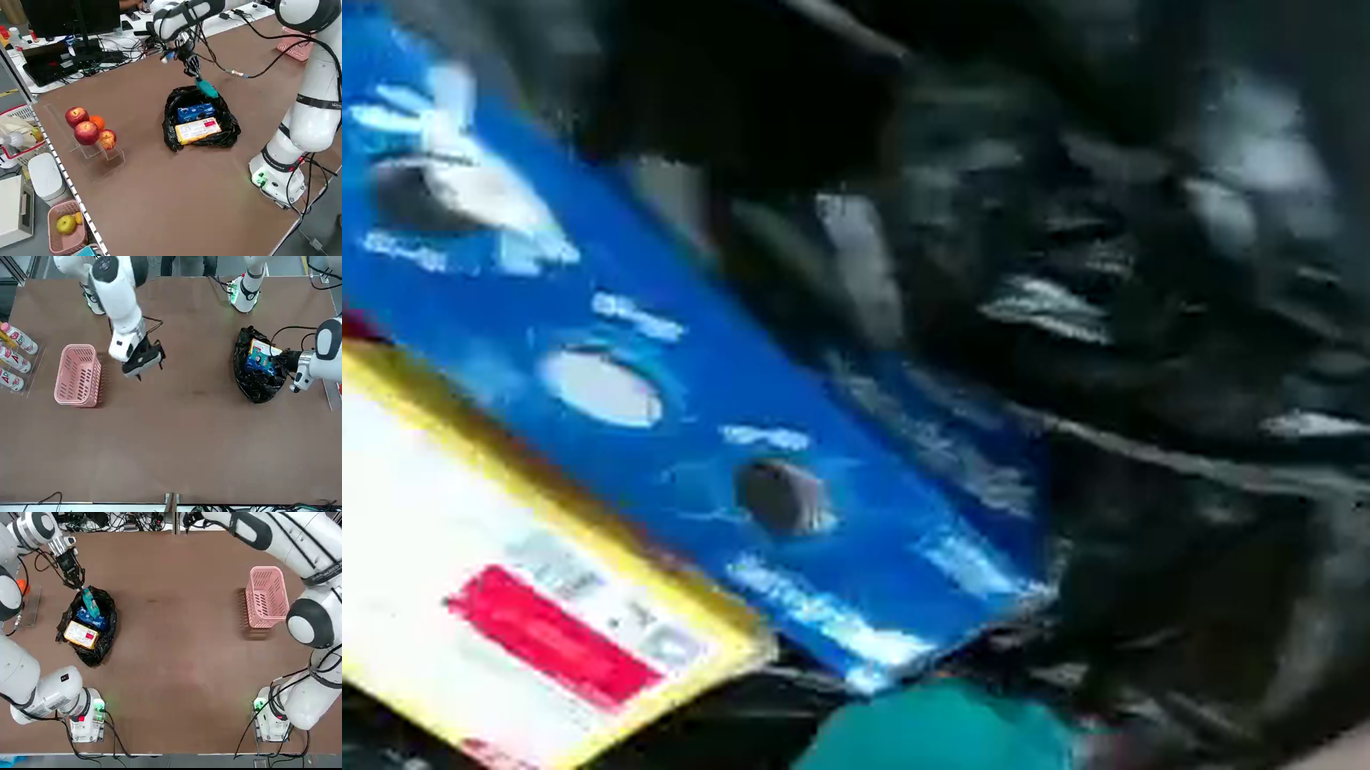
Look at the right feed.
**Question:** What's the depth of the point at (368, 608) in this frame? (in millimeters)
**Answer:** 337 millimeters

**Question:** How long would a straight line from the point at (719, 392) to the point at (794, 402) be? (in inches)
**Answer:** 0.6 inches

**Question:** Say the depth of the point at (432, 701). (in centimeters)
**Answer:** 35.6 centimeters

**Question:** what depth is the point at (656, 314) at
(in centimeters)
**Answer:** 25.7 centimeters

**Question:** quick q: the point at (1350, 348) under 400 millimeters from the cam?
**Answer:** Yes

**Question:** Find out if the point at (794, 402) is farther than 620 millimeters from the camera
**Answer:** No

